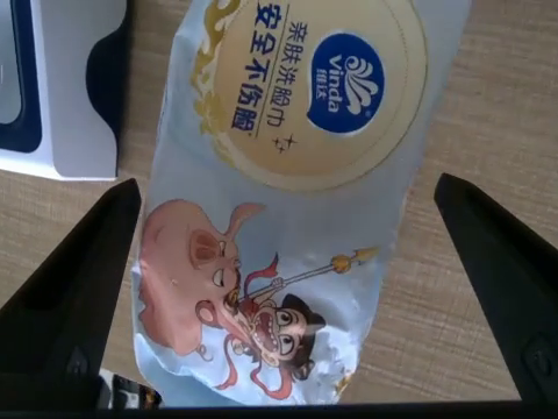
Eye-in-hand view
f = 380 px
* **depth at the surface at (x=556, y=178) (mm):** 194
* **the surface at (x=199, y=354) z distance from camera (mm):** 115
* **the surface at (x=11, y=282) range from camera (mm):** 268
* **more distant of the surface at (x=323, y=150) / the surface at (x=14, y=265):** surface at (x=14, y=265)
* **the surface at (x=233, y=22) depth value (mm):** 106
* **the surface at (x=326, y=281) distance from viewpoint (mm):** 106
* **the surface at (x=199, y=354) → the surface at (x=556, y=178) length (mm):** 188
